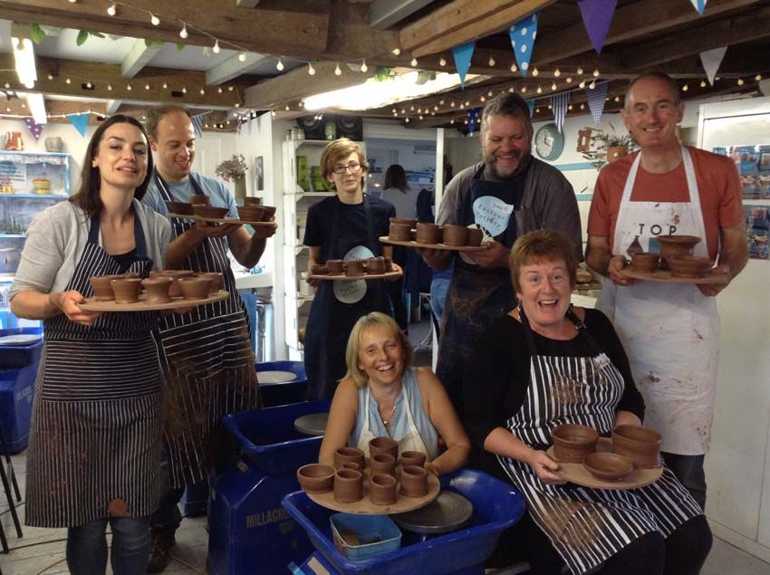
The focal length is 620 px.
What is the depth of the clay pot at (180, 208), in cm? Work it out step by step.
Opposite edges: (167, 207), (194, 209)
Actual span ≈ 10.0 cm
Span in pixels = √((194 - 167)² + (209 - 207)²) = 27 px
Distance from the camera = focal length × actual span / span in pixels = 620 × 10.0 / 27 = 229.6 cm
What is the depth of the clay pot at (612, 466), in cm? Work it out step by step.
Opposite edges: (584, 460), (632, 471)
Actual span ≈ 13.1 cm
Span in pixels = √((632 - 584)² + (471 - 460)²) = 49 px
Distance from the camera = focal length × actual span / span in pixels = 620 × 13.1 / 49 = 165.8 cm
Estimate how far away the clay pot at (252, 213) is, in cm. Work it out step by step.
Opposite edges: (238, 213), (263, 213)
Actual span ≈ 10.1 cm
Span in pixels = 263 - 238 = 25 px
Distance from the camera = focal length × actual span / span in pixels = 620 × 10.1 / 25 = 250.5 cm
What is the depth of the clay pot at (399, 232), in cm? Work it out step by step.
Opposite edges: (388, 233), (411, 232)
Actual span ≈ 9.3 cm
Span in pixels = √((411 - 388)² + (233 - 232)²) = 23 px
Distance from the camera = focal length × actual span / span in pixels = 620 × 9.3 / 23 = 250.7 cm
